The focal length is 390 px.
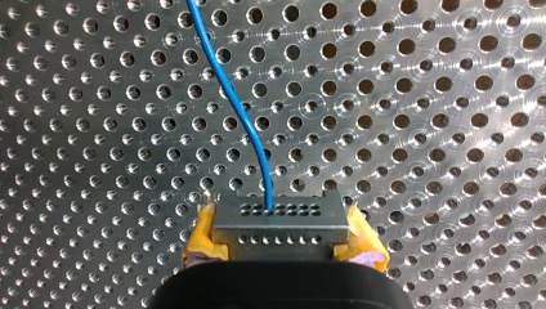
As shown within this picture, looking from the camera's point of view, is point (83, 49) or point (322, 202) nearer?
point (322, 202)

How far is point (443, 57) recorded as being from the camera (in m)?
0.204

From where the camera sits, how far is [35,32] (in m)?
0.240

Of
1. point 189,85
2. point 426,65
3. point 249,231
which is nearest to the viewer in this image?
point 249,231

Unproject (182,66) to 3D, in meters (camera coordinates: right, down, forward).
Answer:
(-0.055, -0.059, 0.230)

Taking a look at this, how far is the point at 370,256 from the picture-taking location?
11.7cm

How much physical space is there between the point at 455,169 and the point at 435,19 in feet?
0.276

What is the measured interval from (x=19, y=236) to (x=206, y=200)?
15.9 centimetres

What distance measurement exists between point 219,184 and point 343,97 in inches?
3.81

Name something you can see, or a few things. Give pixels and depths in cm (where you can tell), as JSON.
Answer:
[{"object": "blue cable", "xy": [238, 108]}, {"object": "grey connector", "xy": [277, 219], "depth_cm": 12.5}]

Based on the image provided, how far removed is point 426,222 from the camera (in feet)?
0.784

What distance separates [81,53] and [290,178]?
14.9 cm

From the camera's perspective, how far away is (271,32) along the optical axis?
21.6 cm

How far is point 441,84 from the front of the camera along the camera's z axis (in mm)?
211

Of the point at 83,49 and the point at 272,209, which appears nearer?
the point at 272,209

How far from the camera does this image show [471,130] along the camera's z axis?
214 mm

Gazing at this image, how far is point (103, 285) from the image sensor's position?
30.1 centimetres

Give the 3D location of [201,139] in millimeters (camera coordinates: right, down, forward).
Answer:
(-46, -16, 244)
